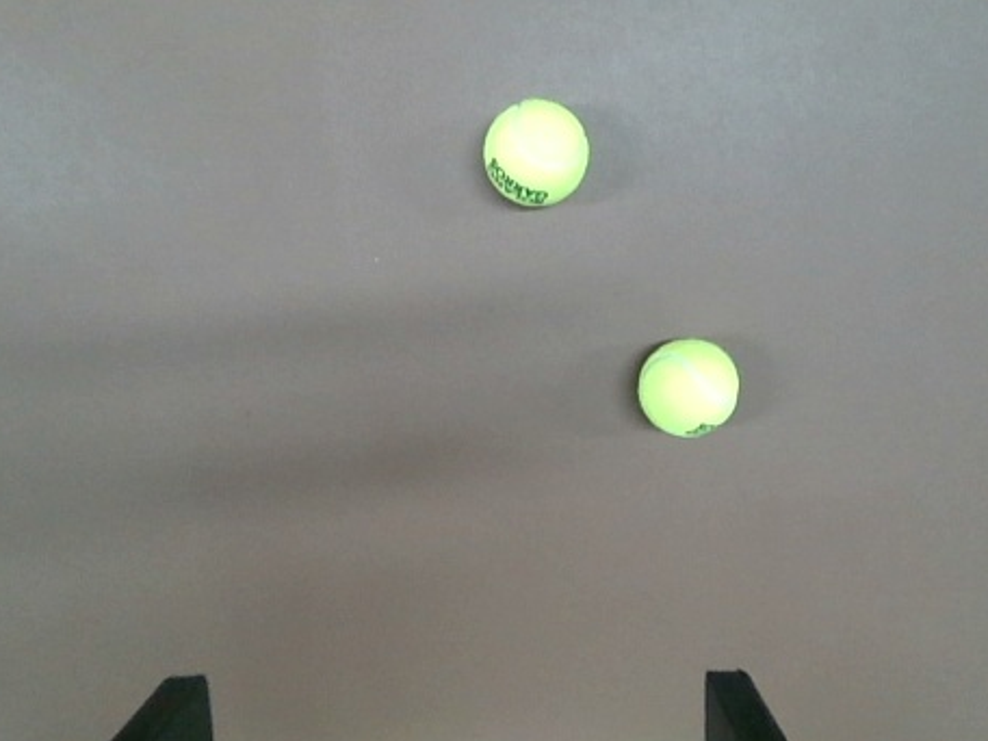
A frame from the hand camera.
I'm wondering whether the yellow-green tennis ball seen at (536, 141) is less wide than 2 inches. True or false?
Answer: false
